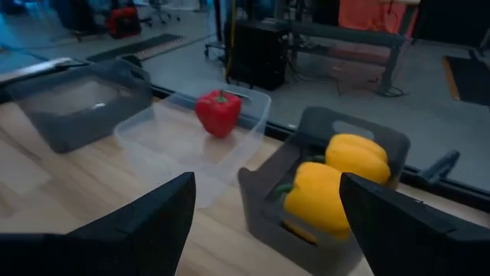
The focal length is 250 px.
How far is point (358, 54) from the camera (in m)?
2.630
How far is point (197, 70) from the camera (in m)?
2.919
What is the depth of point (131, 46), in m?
3.583
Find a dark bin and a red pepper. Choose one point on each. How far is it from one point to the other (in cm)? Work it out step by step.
Dark bin: at (75, 102), depth ≈ 50.2 cm
Red pepper: at (218, 106), depth ≈ 38.5 cm
Difference across the image ≈ 30.7 cm
Depth difference = 50.2 - 38.5 = 11.7 cm
Total distance = √(difference across the image² + depth difference²) = √(30.7² + 11.7²) = 32.9 cm
